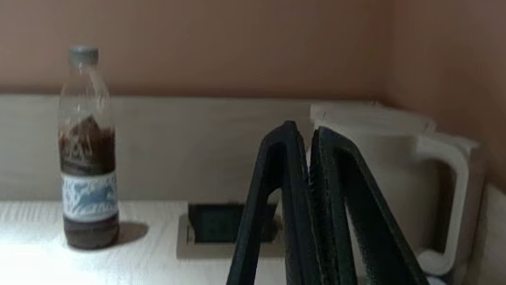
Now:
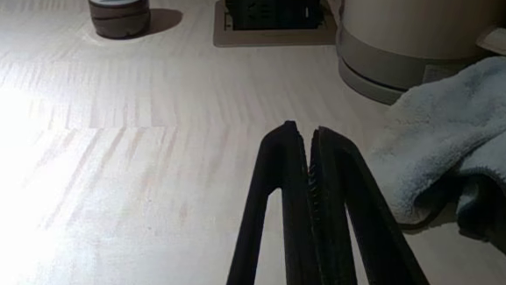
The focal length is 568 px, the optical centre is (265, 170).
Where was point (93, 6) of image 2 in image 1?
[67, 221]
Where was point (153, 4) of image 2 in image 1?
[122, 218]
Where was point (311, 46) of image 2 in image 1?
[266, 260]
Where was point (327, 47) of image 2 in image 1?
[280, 261]
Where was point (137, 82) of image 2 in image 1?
out of view
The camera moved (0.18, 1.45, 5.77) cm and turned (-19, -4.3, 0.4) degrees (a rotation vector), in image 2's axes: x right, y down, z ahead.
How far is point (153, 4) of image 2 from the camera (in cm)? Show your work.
Match in image 1: (122, 218)
Lens distortion: small
With the camera's turn undone = (122, 218) rotated by (19, 4.3, -0.4) degrees = (163, 28)
Disparity in y = 28 - 4 = 24 px
Pixels from centre = 28 - 170 = -142 px
Depth = (focal length * move down - pixels from centre * move ahead) / disparity = (568 * 1.45 - (-142) * 5.77) / 24 = (823.6 - (-819.34)) / 24 = 1642.94 / 24 = 68.5 cm
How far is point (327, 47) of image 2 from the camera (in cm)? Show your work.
Match in image 1: (280, 261)
Lens distortion: small
With the camera's turn undone = (280, 261) rotated by (19, 4.3, -0.4) degrees = (323, 71)
Disparity in y = 71 - 47 = 24 px
Pixels from centre = 71 - 170 = -99 px
Depth = (focal length * move down - pixels from centre * move ahead) / disparity = (568 * 1.45 - (-99) * 5.77) / 24 = (823.6 - (-571.23)) / 24 = 1394.83 / 24 = 58.1 cm
